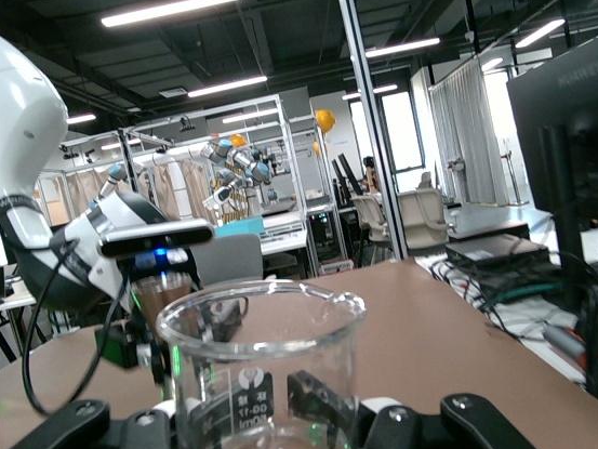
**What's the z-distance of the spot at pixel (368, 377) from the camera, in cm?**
65.0 centimeters from the camera.

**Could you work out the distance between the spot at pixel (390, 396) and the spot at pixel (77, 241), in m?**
roughly 0.450 meters

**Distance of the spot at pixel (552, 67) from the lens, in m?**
0.772 meters, roughly.

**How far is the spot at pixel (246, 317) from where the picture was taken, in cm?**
12.7 centimeters or so.

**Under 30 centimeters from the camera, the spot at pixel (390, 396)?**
No

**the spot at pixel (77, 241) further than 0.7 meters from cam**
No

